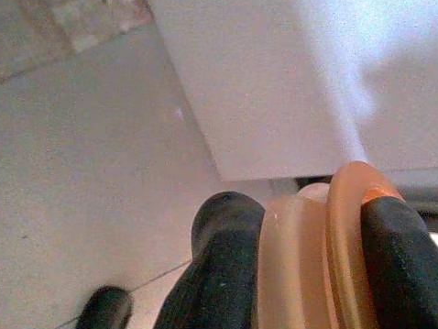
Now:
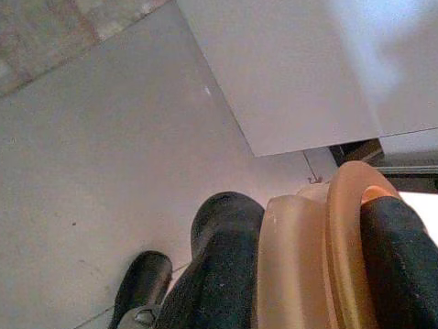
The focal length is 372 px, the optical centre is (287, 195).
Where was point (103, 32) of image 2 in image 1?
[78, 44]
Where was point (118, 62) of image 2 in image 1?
[91, 75]
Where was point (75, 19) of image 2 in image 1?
[50, 28]
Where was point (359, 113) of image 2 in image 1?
[333, 142]
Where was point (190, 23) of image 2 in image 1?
[168, 45]
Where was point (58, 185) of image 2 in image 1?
[11, 195]
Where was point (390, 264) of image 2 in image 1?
on the gripper
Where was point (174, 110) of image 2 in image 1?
[144, 128]
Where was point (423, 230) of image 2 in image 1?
on the gripper
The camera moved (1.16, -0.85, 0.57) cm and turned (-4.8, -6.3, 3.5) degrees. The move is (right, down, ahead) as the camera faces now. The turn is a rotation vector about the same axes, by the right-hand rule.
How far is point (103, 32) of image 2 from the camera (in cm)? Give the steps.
Match in image 1: (78, 44)
Lens distortion: too large to triangulate
Depth: about 55.3 cm
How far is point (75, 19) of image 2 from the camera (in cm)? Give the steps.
Match in image 1: (50, 28)
Lens distortion: too large to triangulate
Depth: about 54.0 cm
